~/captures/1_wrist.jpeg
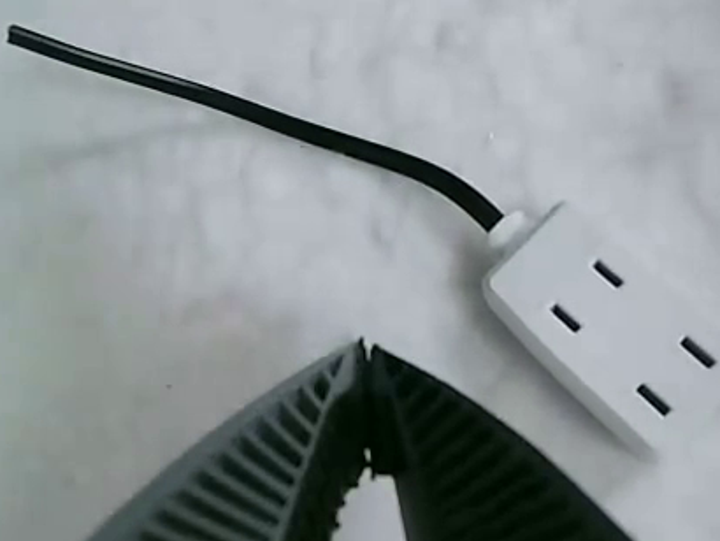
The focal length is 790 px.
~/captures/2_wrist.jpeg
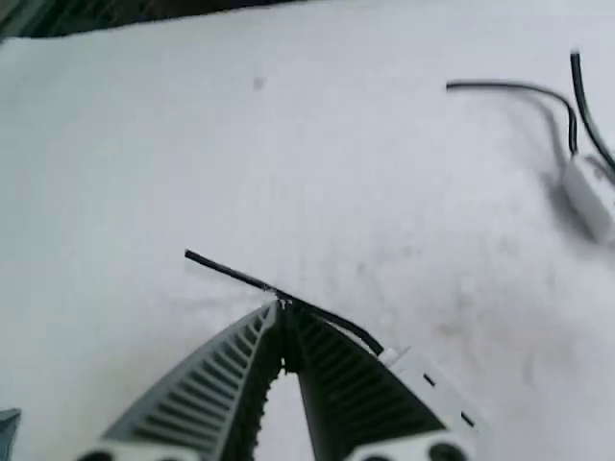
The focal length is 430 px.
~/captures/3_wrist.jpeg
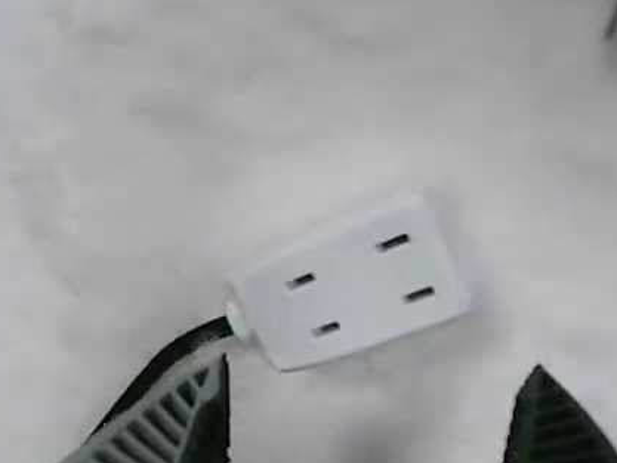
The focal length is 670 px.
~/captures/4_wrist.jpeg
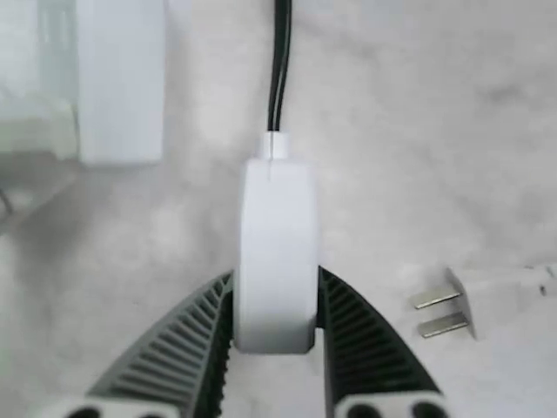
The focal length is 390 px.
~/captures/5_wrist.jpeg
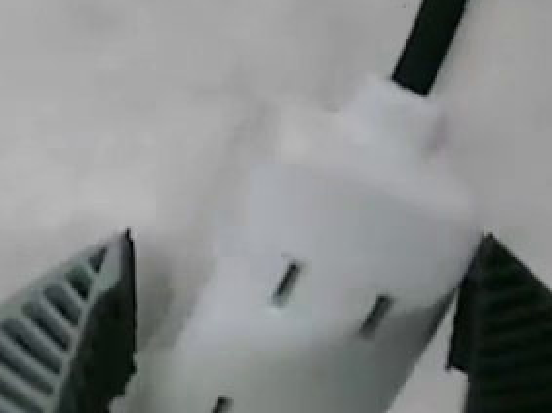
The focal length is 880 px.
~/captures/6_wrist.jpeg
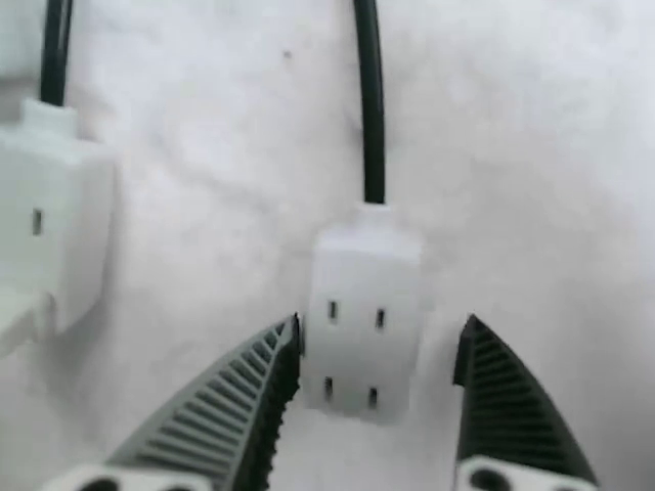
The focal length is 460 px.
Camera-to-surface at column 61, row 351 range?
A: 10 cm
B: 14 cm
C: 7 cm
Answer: B
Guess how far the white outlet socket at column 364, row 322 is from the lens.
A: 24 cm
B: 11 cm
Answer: B
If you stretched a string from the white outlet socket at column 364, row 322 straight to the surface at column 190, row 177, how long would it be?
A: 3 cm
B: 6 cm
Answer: B
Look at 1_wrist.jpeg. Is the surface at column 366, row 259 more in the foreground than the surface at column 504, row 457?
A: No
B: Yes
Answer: A
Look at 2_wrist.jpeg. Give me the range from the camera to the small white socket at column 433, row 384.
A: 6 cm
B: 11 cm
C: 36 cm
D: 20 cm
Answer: D
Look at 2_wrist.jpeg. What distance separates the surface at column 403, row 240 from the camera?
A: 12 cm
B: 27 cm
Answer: B
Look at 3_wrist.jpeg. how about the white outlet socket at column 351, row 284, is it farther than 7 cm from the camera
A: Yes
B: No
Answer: A
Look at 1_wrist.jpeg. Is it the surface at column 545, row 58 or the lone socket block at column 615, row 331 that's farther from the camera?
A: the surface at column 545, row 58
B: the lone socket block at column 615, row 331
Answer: A
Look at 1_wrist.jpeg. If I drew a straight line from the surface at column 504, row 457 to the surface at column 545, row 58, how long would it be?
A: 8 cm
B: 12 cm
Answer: B
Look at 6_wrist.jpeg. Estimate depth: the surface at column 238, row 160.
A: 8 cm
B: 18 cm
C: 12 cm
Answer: C
